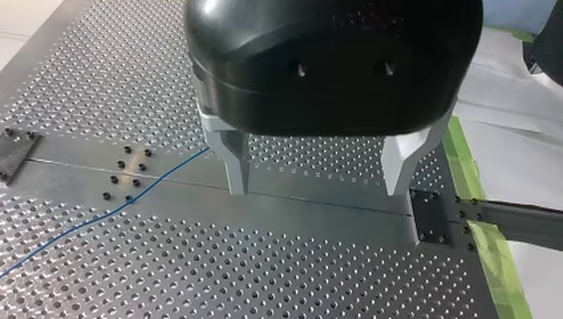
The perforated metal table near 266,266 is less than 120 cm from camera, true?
yes
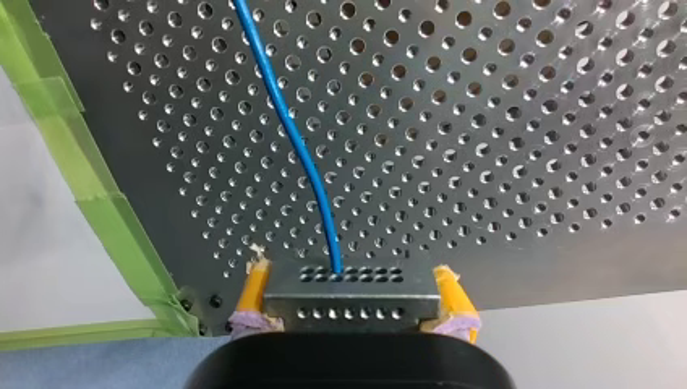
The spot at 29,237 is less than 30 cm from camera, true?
no
